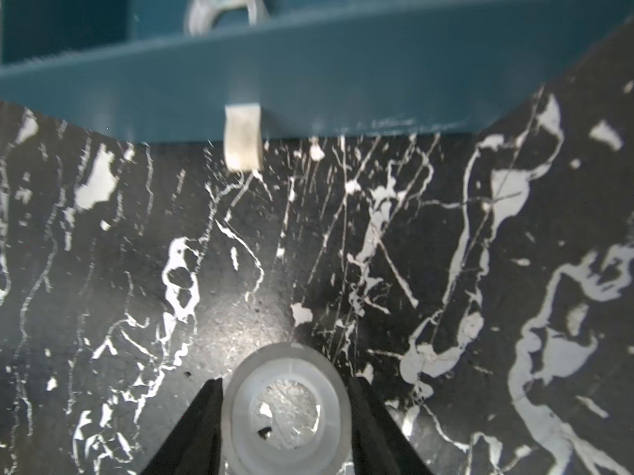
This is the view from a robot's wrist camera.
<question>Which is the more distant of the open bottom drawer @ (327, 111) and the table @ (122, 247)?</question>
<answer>table</answer>
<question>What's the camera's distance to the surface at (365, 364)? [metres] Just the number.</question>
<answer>0.127</answer>
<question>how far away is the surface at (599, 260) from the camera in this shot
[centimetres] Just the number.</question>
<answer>11.5</answer>
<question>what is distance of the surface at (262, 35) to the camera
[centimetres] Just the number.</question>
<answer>6.3</answer>
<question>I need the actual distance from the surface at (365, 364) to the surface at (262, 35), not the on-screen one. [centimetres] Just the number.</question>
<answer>12.4</answer>
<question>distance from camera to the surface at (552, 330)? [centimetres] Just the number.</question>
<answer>11.6</answer>
